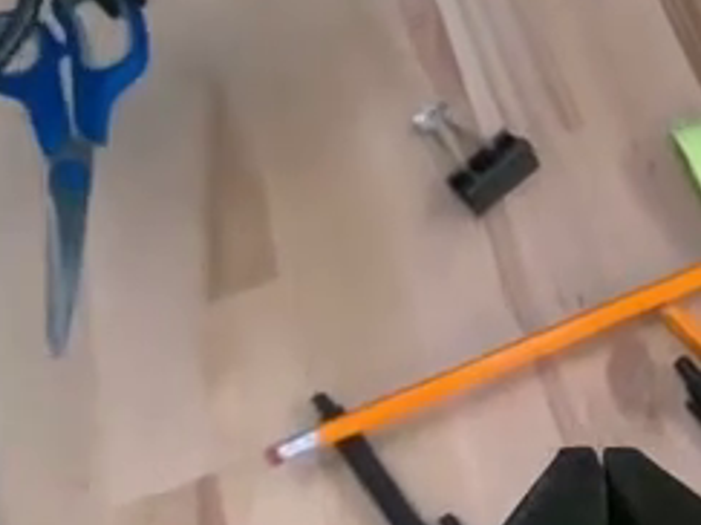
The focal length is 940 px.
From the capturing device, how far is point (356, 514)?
32.8cm

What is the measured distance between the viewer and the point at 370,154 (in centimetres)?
39.6

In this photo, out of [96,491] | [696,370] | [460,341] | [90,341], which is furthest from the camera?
[90,341]

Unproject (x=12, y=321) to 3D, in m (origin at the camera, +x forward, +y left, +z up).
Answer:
(0.419, 0.137, -0.026)

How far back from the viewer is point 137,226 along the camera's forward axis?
42.0 centimetres

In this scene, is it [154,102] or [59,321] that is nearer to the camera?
[59,321]

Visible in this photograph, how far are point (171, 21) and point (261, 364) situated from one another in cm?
18.8

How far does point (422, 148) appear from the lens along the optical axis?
388 mm

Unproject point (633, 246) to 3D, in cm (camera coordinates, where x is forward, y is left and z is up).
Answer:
(33.6, -10.4, 0.6)

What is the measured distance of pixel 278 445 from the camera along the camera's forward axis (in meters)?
0.332

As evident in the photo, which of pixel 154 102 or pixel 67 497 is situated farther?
pixel 154 102

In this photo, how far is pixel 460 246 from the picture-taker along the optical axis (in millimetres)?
361

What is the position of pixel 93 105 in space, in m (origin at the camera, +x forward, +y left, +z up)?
(0.412, 0.102, 0.063)

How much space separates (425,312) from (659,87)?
0.129 m

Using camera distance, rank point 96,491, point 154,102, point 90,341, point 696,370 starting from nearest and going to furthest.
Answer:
point 696,370 < point 96,491 < point 90,341 < point 154,102

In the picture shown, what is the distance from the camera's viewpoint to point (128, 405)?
0.381m

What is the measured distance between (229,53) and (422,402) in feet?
0.661

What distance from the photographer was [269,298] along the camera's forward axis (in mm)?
380

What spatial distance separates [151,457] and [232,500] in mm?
39

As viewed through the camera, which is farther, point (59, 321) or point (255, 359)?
point (59, 321)

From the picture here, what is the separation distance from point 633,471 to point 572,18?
0.329m

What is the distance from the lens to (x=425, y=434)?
33.2cm

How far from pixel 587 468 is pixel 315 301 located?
281 mm
